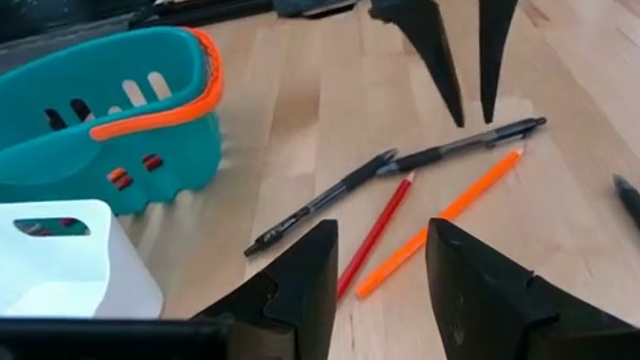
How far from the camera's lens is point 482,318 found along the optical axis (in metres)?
0.072

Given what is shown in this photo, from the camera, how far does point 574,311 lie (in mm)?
60

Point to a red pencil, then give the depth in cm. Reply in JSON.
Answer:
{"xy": [374, 232], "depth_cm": 29.5}

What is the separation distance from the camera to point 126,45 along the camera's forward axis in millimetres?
415

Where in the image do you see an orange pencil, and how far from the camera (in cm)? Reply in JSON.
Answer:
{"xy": [471, 194], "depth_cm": 29.8}

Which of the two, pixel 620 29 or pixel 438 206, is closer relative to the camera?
pixel 438 206

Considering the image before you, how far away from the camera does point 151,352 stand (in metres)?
0.036

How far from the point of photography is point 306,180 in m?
0.354

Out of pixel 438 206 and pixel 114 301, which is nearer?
pixel 114 301

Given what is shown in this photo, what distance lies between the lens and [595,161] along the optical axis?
11.63 inches

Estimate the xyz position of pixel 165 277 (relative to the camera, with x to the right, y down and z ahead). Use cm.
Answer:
(-11.1, 7.0, 31.6)

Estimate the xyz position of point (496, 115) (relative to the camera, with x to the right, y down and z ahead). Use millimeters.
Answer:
(151, -55, 354)

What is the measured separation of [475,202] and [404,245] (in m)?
0.062

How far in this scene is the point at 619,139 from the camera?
30.5cm

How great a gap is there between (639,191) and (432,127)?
0.517 ft

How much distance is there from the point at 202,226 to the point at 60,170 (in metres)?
0.105

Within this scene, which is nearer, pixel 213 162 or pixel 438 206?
pixel 438 206

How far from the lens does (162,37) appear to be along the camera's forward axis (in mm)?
410

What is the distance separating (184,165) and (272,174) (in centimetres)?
7.2
